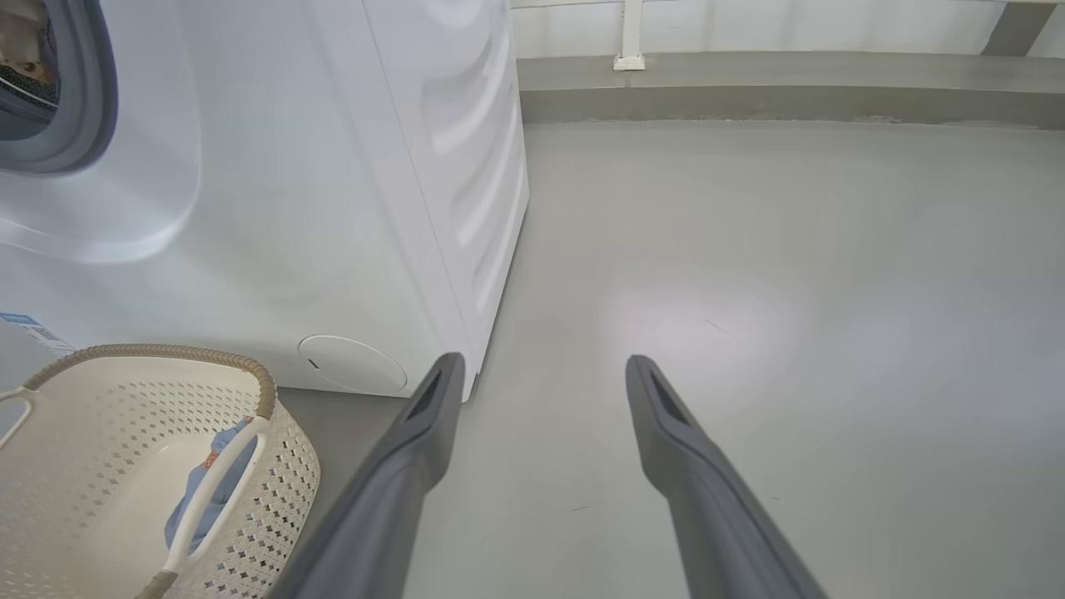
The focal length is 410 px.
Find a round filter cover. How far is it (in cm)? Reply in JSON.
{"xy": [354, 364], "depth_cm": 39.1}
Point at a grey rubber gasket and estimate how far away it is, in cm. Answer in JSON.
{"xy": [86, 125], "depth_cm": 24.8}
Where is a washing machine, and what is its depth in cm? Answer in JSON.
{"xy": [316, 207], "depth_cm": 25.2}
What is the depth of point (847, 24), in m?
0.879
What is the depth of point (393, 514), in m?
0.062
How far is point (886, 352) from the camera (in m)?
0.438
